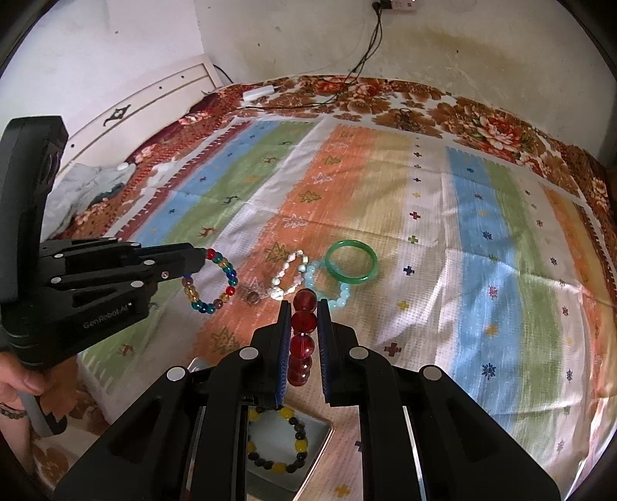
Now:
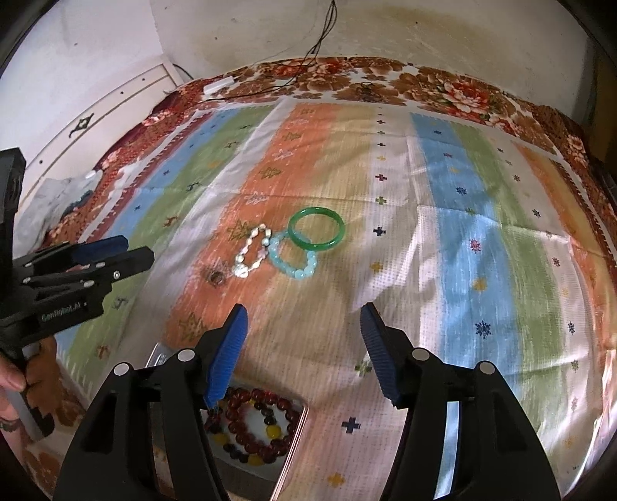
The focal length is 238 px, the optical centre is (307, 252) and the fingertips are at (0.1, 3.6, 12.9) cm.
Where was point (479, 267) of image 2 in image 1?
[493, 313]
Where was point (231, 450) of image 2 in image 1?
[257, 458]
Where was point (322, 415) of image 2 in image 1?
[339, 434]
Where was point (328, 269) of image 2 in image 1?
[359, 303]
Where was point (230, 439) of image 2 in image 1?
[257, 448]
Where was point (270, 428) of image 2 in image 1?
[299, 442]
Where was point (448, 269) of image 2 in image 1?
[466, 313]
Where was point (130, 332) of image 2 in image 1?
[160, 337]
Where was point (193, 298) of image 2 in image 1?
[226, 314]
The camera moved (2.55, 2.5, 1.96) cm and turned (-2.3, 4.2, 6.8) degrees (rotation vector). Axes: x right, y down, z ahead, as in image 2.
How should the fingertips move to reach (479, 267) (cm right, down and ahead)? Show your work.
Same point in image 1: (493, 313)
Lens distortion: too large to triangulate
Depth ≈ 25.1 cm
Right of the camera ≈ 22.5 cm
Down from the camera ≈ 1.9 cm
Offset = (right, down, depth) - fingertips = (22.5, 1.9, 25.1) - (0.1, 3.6, 12.9) = (22.4, -1.7, 12.2) cm
Is that point where the fingertips would close? no
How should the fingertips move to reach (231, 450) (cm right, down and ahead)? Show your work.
Same point in image 1: (257, 458)
Lens distortion: too large to triangulate
Depth ≈ 15.8 cm
Right of the camera ≈ -7.2 cm
Down from the camera ≈ 18.8 cm
Offset = (right, down, depth) - fingertips = (-7.2, 18.8, 15.8) - (0.1, 3.6, 12.9) = (-7.3, 15.2, 2.9) cm
Is that point where the fingertips would close? no
